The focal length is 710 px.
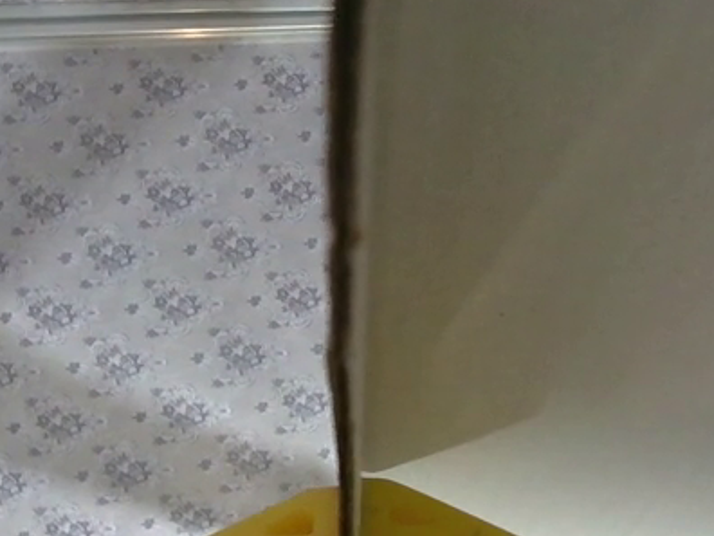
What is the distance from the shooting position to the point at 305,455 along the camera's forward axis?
2.562 feet

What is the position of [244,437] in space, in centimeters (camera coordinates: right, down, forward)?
(-12.3, 18.5, 76.9)

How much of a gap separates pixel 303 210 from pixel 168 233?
14.7 cm

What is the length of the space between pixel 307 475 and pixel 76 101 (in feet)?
1.561

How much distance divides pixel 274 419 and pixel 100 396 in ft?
0.616

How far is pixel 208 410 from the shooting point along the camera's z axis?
0.761m

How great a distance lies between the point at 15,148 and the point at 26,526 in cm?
39.6

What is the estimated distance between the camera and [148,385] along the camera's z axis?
2.460ft

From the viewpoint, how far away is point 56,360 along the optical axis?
0.734 metres

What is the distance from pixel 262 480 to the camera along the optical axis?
2.540ft

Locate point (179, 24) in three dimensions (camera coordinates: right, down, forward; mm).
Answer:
(-184, -252, 719)

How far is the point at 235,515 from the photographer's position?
0.771 meters

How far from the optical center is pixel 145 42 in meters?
0.730

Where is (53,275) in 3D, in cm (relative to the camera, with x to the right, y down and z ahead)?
(-31.9, 0.8, 72.9)

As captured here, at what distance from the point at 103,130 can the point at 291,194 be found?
208 mm

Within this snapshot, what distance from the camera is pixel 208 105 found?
74.6cm

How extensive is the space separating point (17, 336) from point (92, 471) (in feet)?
0.538

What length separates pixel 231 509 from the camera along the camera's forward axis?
77.0 centimetres
